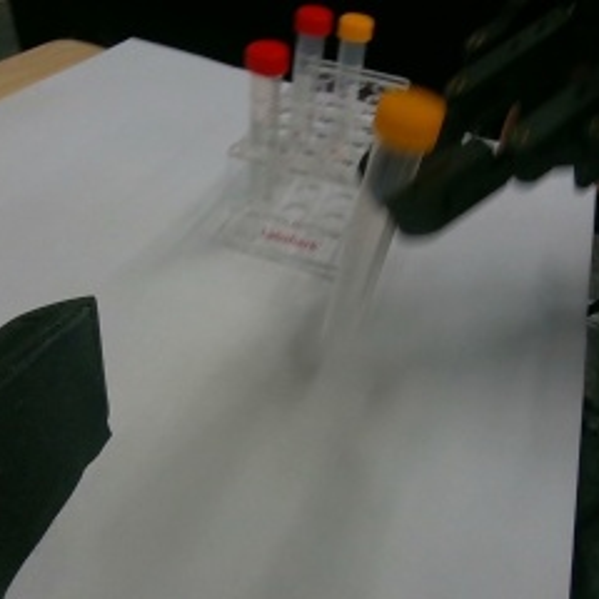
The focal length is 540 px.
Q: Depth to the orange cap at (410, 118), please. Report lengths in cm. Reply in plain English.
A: In camera coordinates, the orange cap at (410, 118) has a depth of 16.2 cm.
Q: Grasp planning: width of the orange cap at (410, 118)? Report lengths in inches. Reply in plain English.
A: From the image, the width of the orange cap at (410, 118) is estimated at 0.8 in.
